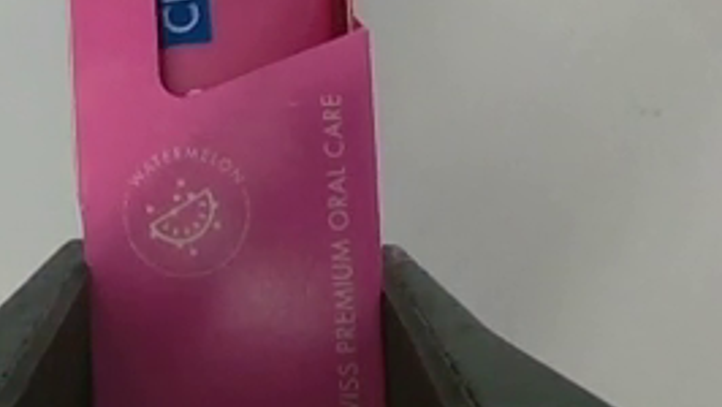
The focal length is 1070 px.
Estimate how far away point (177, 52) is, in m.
0.132
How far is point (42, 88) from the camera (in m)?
0.335
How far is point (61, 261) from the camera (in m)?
0.132
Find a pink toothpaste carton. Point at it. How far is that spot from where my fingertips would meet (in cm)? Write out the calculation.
Where the fingertips would meet: at (236, 262), depth ≈ 14.9 cm
Pink toothpaste carton: at (218, 42), depth ≈ 13.3 cm
Forward = object depth − fingertip depth = 13.3 − 14.9 = -1.6 cm
Right of the fingertips ≈ -0.2 cm
Down from the fingertips ≈ -2.9 cm
Straight-line distance = √(forward² + right² + down²) = √((-1.6)² + (-0.2)² + (-2.9)²) = 3.3 cm
